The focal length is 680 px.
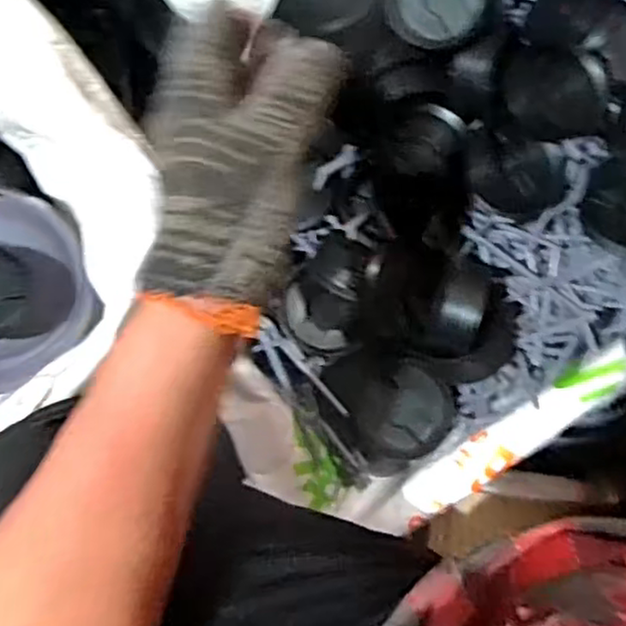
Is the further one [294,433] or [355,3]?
[294,433]

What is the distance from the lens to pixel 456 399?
1.838 ft

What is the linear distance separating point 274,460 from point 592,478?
0.25 metres

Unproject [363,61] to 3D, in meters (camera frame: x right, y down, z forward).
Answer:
(0.039, -0.192, 0.494)

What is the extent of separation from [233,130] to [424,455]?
0.38 m

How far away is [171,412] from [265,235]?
7.7 cm

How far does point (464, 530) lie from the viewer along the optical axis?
21.73 inches

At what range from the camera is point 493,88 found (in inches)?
18.79

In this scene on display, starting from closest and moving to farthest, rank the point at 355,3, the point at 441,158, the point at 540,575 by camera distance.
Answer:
the point at 540,575 < the point at 355,3 < the point at 441,158

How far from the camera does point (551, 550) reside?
0.39m

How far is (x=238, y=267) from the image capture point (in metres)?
0.26

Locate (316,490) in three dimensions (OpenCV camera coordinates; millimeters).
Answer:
(5, 131, 551)

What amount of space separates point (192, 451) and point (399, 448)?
293 mm

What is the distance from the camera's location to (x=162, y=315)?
0.26m

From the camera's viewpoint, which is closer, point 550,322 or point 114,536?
point 114,536

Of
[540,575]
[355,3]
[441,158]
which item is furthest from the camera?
[441,158]

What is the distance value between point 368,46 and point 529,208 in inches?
6.95

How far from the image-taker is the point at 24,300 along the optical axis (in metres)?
0.55

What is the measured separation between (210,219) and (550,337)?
1.219 feet

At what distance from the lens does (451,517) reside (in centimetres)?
56.1

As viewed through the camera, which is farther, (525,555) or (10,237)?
(10,237)

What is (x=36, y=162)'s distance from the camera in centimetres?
57.1

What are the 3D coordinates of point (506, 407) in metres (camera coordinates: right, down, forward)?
(0.158, 0.074, 0.559)
